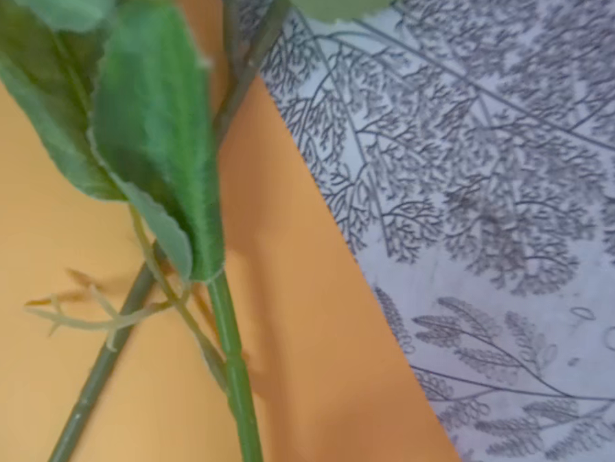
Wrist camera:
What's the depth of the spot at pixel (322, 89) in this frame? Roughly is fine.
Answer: 5 inches
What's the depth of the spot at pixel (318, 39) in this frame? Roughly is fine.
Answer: 5 inches
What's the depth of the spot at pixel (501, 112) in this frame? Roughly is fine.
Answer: 5 inches
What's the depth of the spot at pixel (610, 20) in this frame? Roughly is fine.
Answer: 5 inches
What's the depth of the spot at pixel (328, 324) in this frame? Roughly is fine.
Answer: 4 inches
